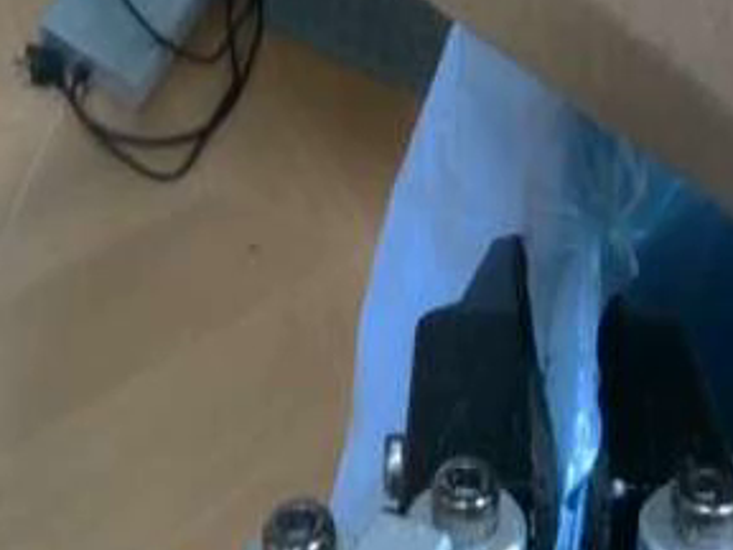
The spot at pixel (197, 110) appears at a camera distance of 1.08 m.
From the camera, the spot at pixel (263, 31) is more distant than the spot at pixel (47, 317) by 0.21 m.
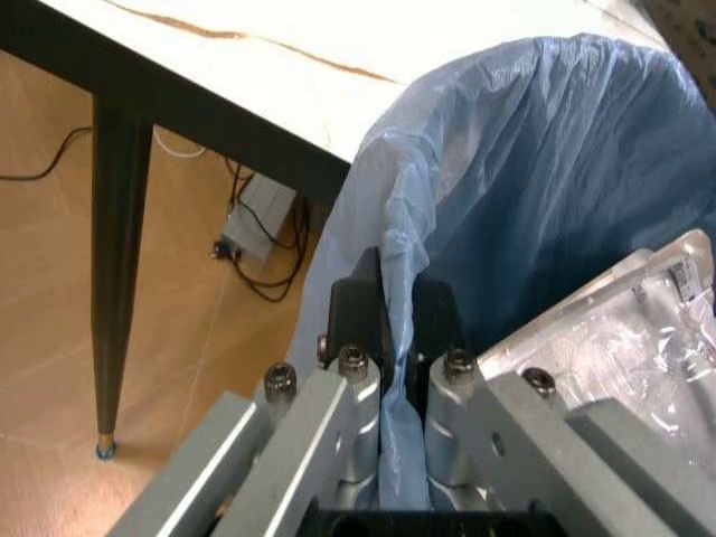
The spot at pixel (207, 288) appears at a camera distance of 0.95 m.
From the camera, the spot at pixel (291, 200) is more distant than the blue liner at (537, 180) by 0.95 m.
